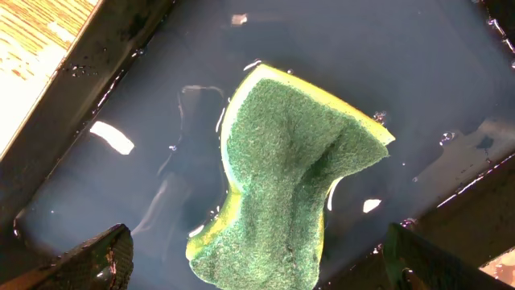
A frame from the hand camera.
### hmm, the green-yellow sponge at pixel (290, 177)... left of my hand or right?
Right, judging by the image.

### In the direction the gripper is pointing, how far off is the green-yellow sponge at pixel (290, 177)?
Approximately 1.0 in.

